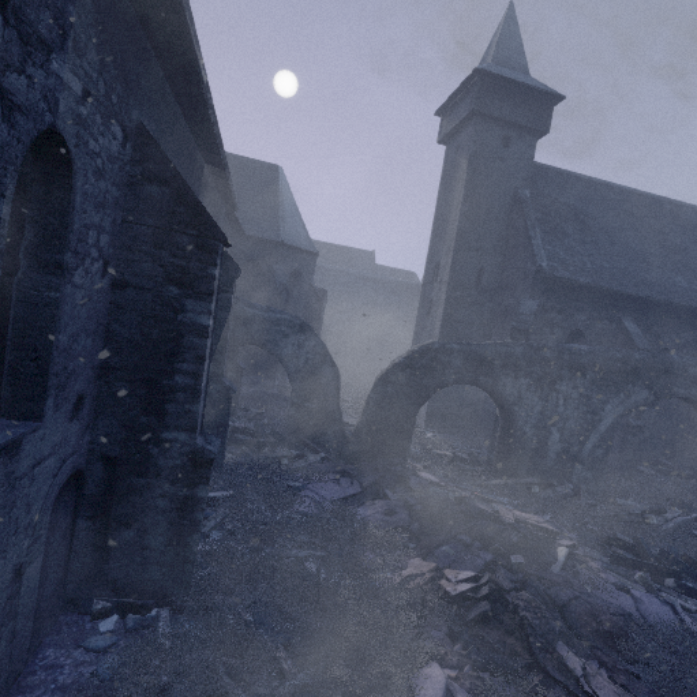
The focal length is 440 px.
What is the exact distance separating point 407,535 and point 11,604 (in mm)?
5944

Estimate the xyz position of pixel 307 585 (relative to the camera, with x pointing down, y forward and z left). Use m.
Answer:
(3.31, 6.33, 0.55)

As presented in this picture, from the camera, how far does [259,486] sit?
1001cm

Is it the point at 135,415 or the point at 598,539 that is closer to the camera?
the point at 135,415

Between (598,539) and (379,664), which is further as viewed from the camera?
(598,539)

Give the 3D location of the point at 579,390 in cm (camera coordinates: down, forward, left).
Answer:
(124, 1273, -689)

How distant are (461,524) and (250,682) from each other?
5.15 m

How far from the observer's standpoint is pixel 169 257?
18.4 ft

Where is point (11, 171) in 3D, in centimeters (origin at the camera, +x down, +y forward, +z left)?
(-128, 319, 240)

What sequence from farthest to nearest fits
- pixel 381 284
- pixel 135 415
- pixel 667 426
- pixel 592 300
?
pixel 381 284 → pixel 667 426 → pixel 592 300 → pixel 135 415

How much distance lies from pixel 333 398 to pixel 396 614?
288 inches

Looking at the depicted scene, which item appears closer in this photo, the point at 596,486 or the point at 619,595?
the point at 619,595

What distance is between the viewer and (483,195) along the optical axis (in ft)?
60.2

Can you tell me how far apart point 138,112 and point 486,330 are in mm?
16164

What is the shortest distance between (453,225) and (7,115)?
1757 cm

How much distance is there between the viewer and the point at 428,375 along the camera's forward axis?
40.1ft

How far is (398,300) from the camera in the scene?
4283cm

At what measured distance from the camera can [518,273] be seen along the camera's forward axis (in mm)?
17426

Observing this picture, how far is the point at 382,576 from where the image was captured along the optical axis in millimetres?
7077

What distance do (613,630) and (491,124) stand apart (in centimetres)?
1831

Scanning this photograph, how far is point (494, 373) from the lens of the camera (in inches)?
487

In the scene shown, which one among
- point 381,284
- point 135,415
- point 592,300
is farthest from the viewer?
point 381,284

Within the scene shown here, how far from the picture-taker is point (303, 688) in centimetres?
481
